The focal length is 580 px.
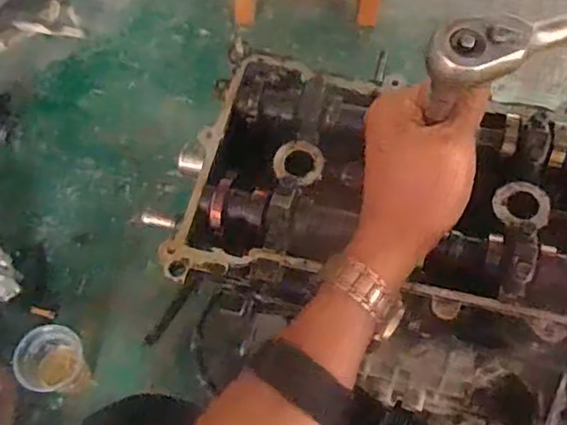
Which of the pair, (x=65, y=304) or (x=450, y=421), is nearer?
(x=450, y=421)

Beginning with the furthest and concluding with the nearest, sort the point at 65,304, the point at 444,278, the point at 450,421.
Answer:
the point at 65,304 > the point at 450,421 > the point at 444,278

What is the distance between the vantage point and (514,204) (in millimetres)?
443

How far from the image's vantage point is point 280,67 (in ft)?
1.704

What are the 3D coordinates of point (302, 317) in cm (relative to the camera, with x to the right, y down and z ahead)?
(1.1, 6.1, 32.9)

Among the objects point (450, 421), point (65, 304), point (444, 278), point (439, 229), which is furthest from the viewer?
point (65, 304)

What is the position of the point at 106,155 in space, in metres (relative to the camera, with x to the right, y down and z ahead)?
(-0.325, -0.102, 1.086)

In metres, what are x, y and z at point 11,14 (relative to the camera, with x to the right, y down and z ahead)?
(-0.522, -0.377, 1.153)

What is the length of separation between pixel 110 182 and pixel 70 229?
110mm

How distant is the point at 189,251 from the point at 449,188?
0.716ft

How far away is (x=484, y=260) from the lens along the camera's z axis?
41.4cm

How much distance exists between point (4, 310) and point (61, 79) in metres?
0.475

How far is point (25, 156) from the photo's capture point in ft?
3.523

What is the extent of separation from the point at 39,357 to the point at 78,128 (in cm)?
46.0

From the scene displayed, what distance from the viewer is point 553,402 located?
54.3cm

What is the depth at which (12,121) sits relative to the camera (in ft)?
3.571

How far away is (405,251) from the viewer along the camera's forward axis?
317mm

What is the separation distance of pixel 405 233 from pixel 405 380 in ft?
1.338

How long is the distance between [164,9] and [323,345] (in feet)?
3.756

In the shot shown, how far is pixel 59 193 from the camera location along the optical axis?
41.20 inches

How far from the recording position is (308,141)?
1.574 feet

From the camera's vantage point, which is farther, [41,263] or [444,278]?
[41,263]
